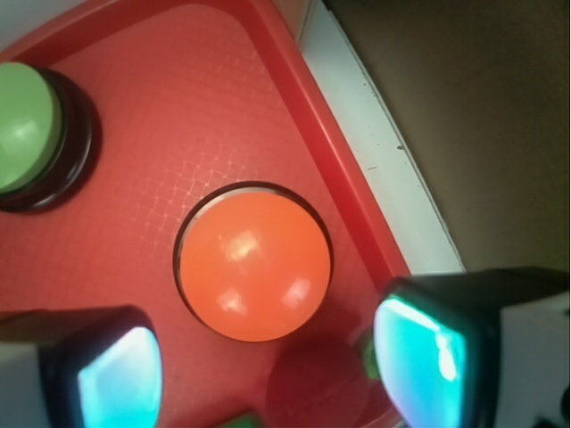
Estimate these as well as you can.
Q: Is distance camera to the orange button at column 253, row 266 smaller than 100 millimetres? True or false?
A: false
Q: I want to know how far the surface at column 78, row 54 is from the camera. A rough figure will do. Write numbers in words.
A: one hundred seventy-one millimetres
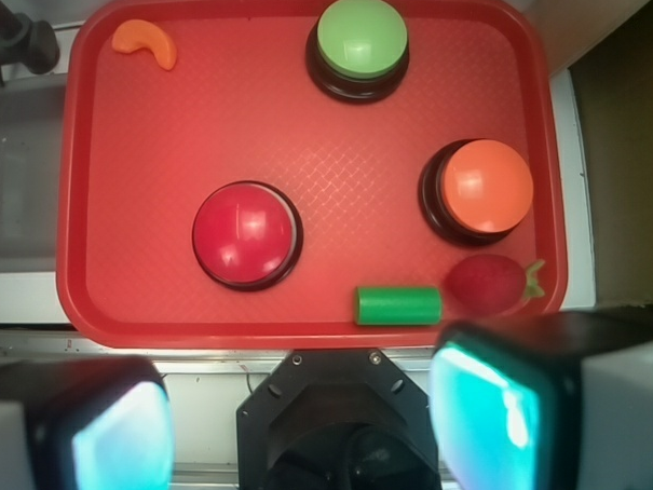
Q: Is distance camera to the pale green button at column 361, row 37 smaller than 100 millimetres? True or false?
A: false
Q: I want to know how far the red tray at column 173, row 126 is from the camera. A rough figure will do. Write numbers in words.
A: two hundred eighty-seven millimetres
